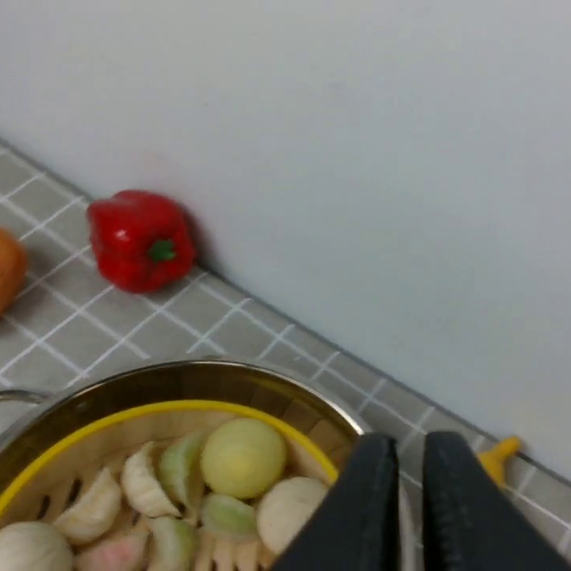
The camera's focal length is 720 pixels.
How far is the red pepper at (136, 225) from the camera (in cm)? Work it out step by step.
True size ≈ 8.4 cm
Opposite edges: (126, 190), (155, 289)
Size in the image = √((155 - 126)² + (289 - 190)²) = 103 px
Depth = focal length · true size / size in the image = 720 · 8.4 / 103 = 58.7 cm
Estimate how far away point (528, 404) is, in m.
0.540
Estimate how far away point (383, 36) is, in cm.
38.3
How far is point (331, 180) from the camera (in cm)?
47.9
